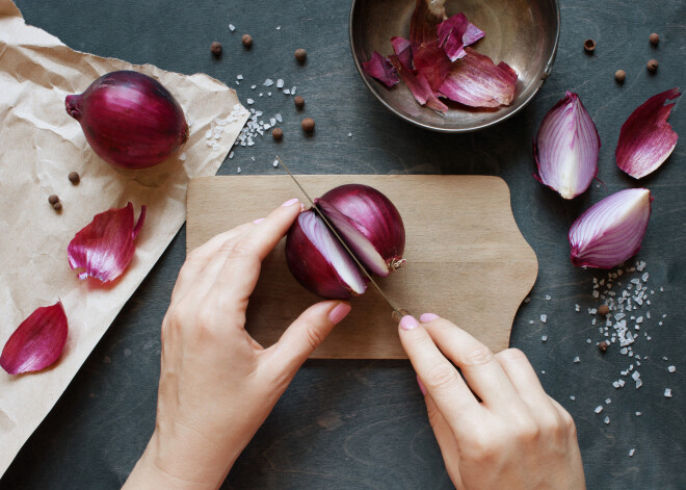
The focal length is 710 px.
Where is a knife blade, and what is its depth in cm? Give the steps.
Position in the image: (343, 243)
Edge pixels: (276, 156), (401, 316)
Size in pixels = sqrt((401 - 276)^2 + (316 - 156)^2) = 203 px
Real size: about 12.6 cm
Depth = focal length * real size / size in pixels = 710 * 12.6 / 203 = 44.1 cm
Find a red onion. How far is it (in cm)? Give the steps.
Position in the image: (129, 120)
Edge pixels: (67, 96), (185, 140)
Size in pixels = sqrt((185 - 67)^2 + (140 - 96)^2) = 126 px
Real size: about 7.9 cm
Depth = focal length * real size / size in pixels = 710 * 7.9 / 126 = 44.5 cm
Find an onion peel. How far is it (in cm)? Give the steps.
Position in the image: (647, 136)
Edge pixels: (630, 175), (671, 88)
Size in pixels = sqrt((671 - 630)^2 + (175 - 88)^2) = 96 px
Real size: about 6.4 cm
Depth = focal length * real size / size in pixels = 710 * 6.4 / 96 = 47.3 cm
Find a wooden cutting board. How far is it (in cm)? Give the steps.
Position in the image: (432, 275)
Edge pixels: (186, 237), (535, 272)
Size in pixels = sqrt((535 - 186)^2 + (272 - 237)^2) = 351 px
Real size: about 23.0 cm
Depth = focal length * real size / size in pixels = 710 * 23.0 / 351 = 46.5 cm
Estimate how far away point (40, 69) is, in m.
0.47
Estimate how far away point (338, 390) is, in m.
0.47
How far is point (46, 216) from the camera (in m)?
0.47
